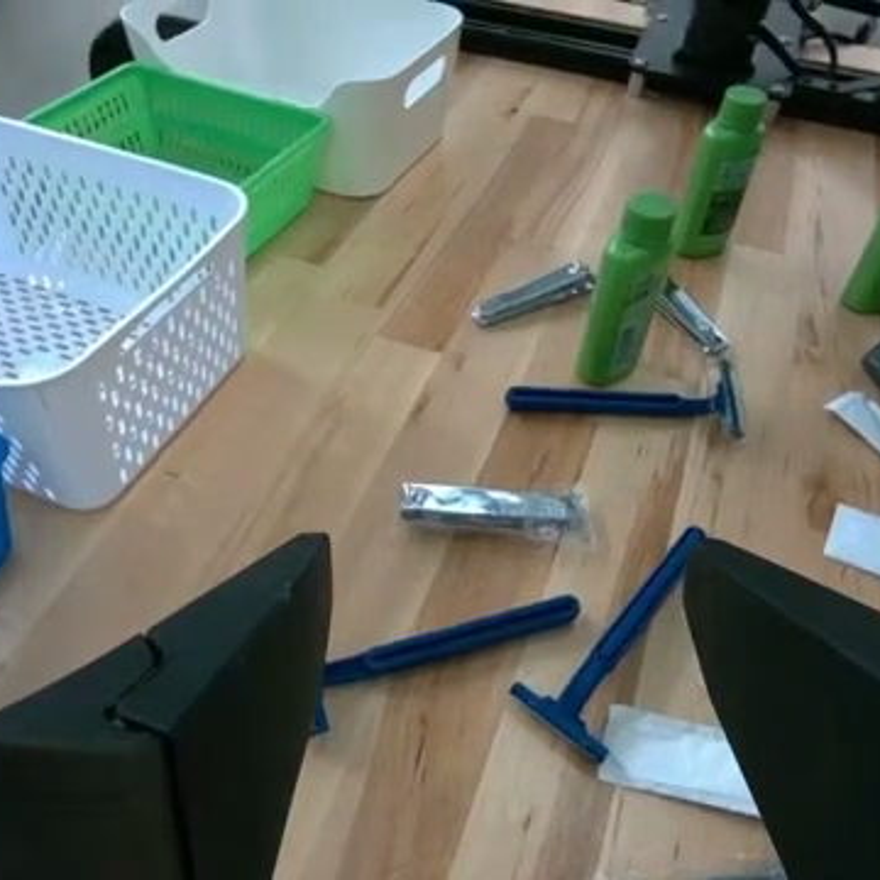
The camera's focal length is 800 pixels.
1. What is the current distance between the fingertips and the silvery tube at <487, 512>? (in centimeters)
22.5 cm
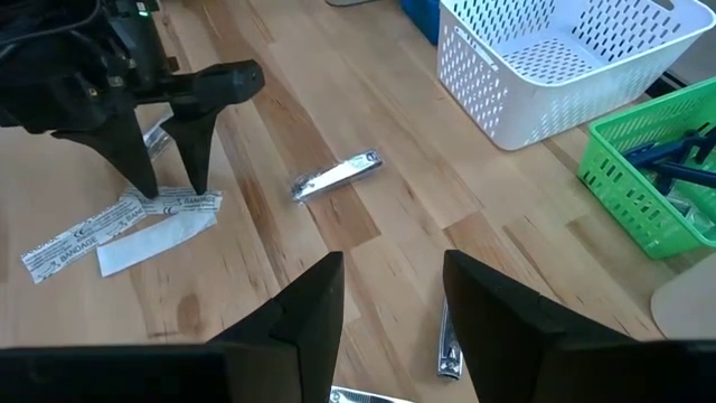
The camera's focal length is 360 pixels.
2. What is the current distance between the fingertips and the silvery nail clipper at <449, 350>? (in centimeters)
15.6 cm
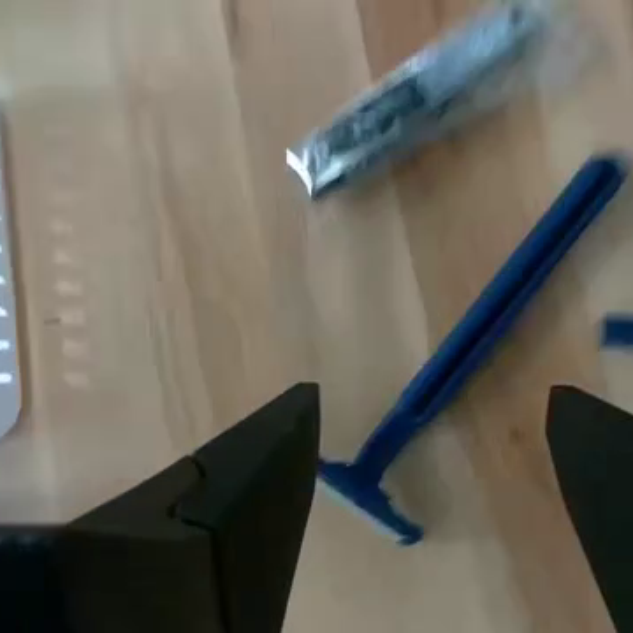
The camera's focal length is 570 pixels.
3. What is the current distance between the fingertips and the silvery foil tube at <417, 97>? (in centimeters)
9.3 cm
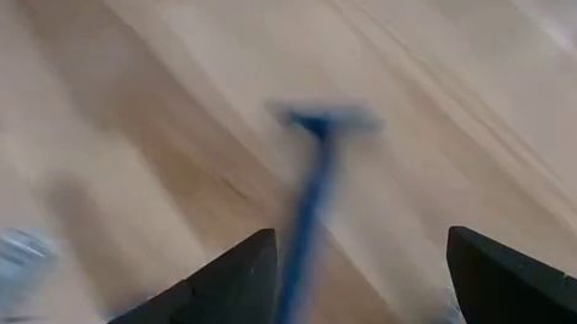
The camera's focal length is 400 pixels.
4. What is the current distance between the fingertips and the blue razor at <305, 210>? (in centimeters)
5.4 cm
